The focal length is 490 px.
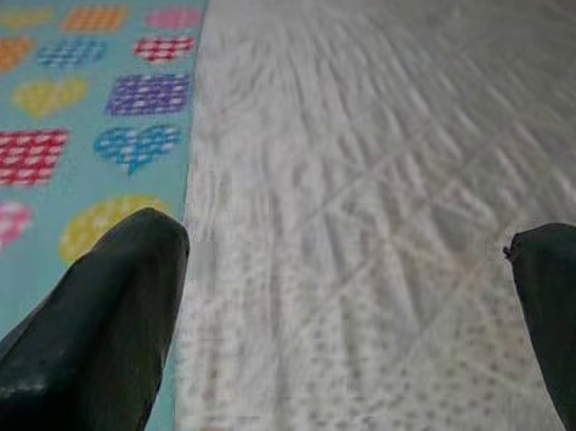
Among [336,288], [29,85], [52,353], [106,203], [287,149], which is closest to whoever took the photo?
[52,353]

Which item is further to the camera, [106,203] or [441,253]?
[106,203]

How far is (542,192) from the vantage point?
644 millimetres

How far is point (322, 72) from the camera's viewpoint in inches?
35.84

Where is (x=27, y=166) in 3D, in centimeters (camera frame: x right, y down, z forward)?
(-36.8, -6.9, 71.8)

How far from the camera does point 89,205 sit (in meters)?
0.65

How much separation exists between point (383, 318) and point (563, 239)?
432mm

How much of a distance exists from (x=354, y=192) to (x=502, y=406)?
31.7cm

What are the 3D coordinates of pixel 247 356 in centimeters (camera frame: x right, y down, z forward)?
(-3.8, 13.6, 47.8)

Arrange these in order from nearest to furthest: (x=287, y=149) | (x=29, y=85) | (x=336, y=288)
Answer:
(x=336, y=288)
(x=287, y=149)
(x=29, y=85)

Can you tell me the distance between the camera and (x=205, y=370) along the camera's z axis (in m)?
0.47

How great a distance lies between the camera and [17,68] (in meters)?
0.93

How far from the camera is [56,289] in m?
0.07

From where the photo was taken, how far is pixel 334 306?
517mm

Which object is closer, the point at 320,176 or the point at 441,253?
the point at 441,253

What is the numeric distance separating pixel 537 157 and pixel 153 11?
2.859 ft

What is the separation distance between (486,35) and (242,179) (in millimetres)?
678

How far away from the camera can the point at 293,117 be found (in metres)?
0.80

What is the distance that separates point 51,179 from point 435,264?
1.716ft

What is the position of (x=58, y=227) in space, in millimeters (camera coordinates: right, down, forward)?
(-282, 15, 623)

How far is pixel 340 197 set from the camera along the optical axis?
25.44 inches

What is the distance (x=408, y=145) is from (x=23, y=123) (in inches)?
23.70

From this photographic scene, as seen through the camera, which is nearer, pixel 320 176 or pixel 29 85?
pixel 320 176
